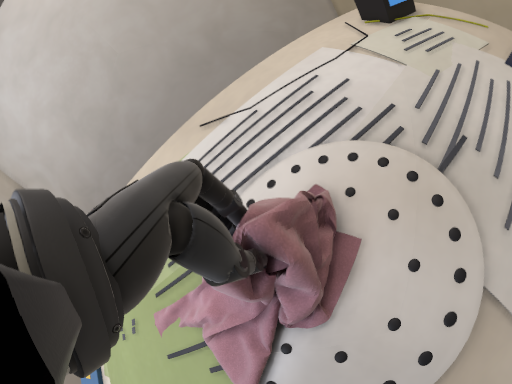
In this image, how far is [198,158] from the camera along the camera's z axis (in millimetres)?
491

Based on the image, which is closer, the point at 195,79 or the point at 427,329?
the point at 427,329

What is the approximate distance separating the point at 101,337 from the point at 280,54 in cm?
77.1

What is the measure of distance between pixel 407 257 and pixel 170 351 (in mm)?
370

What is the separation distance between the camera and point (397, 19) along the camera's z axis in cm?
36.1

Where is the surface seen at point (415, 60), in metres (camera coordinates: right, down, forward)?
(0.325, -0.268, 0.265)

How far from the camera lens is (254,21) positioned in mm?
1085

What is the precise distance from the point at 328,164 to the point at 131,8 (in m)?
1.517

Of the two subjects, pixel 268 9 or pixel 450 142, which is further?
pixel 268 9

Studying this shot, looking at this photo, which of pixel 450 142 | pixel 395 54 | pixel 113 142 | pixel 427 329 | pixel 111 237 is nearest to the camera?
pixel 111 237

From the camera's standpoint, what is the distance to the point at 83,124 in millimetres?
1118

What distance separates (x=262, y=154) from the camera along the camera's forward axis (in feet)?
1.193

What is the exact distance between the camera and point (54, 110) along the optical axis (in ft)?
3.033

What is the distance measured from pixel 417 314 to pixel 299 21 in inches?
68.84

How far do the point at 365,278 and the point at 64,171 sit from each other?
7.014ft

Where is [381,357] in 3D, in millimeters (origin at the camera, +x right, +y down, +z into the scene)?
(115, 152, 119)

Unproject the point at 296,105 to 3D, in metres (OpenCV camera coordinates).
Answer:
(0.082, -0.175, 0.384)

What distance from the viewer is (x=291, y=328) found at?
0.182 metres

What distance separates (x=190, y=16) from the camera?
3.083 ft

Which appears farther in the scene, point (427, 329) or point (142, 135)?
point (142, 135)

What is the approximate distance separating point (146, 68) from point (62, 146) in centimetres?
97.4

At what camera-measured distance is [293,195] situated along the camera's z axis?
0.882ft

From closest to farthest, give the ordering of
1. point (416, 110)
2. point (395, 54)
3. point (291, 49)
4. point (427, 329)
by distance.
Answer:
point (427, 329), point (416, 110), point (395, 54), point (291, 49)
